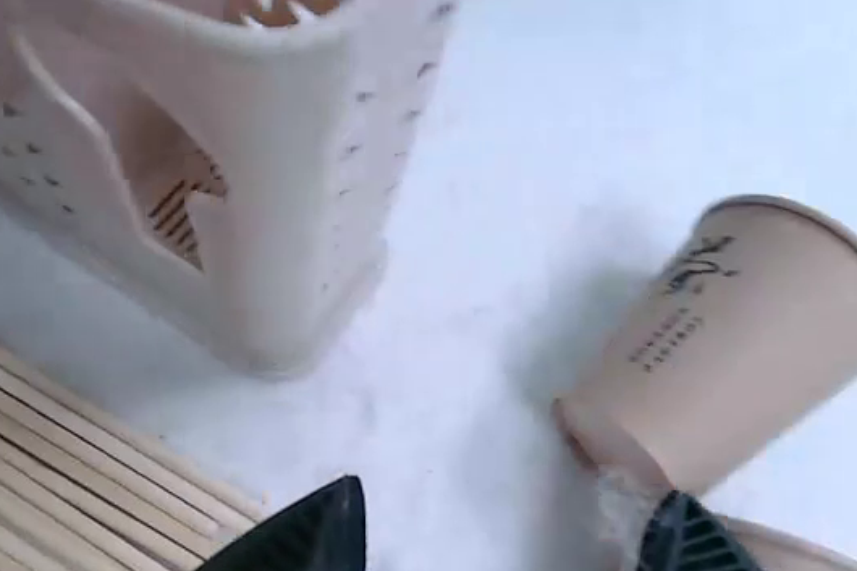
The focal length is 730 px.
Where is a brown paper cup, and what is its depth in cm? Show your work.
Pixel: (773, 309)
Edges: (643, 484), (842, 227)
Span in the image = √((842 - 643)² + (484 - 227)²) = 325 px
Actual span ≈ 9.3 cm
Distance = focal length · actual span / span in the image = 730 · 9.3 / 325 = 20.9 cm
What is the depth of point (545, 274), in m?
0.297
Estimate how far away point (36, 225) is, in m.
0.273
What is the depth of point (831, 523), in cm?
28.7
